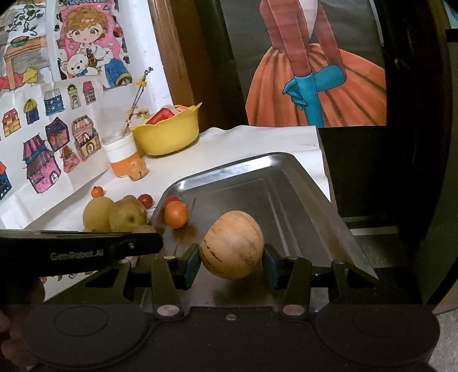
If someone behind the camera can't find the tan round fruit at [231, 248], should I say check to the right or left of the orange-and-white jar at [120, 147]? Right
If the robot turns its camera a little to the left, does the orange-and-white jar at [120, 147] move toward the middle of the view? Yes
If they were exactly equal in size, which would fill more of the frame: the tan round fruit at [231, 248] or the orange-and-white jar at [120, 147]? The tan round fruit
